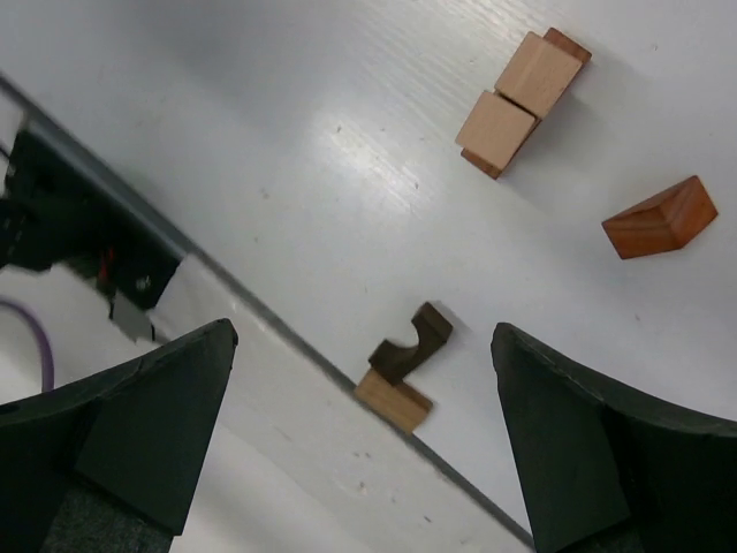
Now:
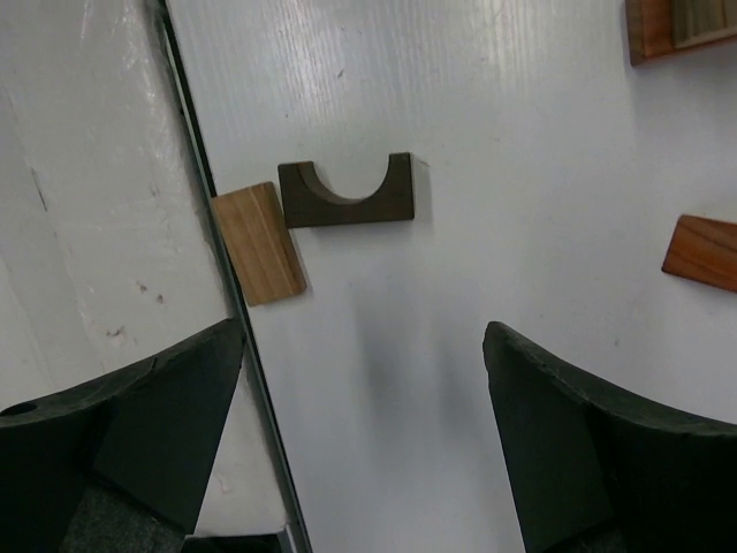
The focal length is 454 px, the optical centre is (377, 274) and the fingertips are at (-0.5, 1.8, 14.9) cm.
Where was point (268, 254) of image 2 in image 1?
[398, 401]
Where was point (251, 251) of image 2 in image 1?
[389, 404]
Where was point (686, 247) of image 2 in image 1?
[622, 240]
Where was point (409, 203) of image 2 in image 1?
[440, 334]
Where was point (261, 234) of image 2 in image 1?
[387, 392]
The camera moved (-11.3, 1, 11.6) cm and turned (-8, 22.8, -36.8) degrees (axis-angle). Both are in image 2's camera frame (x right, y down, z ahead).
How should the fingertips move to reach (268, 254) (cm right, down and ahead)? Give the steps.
In image 1: (398, 401)
Lens distortion: small
With the camera's turn undone = (398, 401) rotated by (8, -22.8, 36.8) degrees = (157, 274)
Shift in x = 157 - 268 = -111 px
Pixels from centre = 157 - 377 = -220 px
Depth = (focal length * move right - pixels from centre * move ahead) / shift = (454 * (-11.3) - (-220) * 11.6) / (-111) = (-5130.2 - (-2552)) / (-111) = -2578.2 / (-111) = 23.2 cm
Right of the camera = (x - centre x) * depth / focal length = (268 - 377) * 23.2 / 454 = -5.6 cm
Down from the camera = (y - centre y) * depth / focal length = (254 - 274) * 23.2 / 454 = -1.0 cm
From the fingertips = (right, down, depth) - fingertips = (-5.6, -1.0, 23.2) - (-0.5, 1.8, 14.9) = (-5.1, -2.8, 8.3) cm
Between the fingers? no
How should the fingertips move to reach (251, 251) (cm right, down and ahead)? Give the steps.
In image 1: (389, 404)
Lens distortion: small
With the camera's turn undone = (389, 404) rotated by (8, -22.8, 36.8) degrees = (146, 271)
Shift in x = 146 - 251 = -105 px
Pixels from centre = 146 - 377 = -231 px
Depth = (focal length * move right - pixels from centre * move ahead) / shift = (454 * (-11.3) - (-231) * 11.6) / (-105) = (-5130.2 - (-2679.6)) / (-105) = -2450.6 / (-105) = 23.3 cm
Right of the camera = (x - centre x) * depth / focal length = (251 - 377) * 23.3 / 454 = -6.5 cm
Down from the camera = (y - centre y) * depth / focal length = (251 - 274) * 23.3 / 454 = -1.2 cm
From the fingertips = (right, down, depth) - fingertips = (-6.5, -1.2, 23.3) - (-0.5, 1.8, 14.9) = (-6.0, -3.0, 8.4) cm
Between the fingers? no
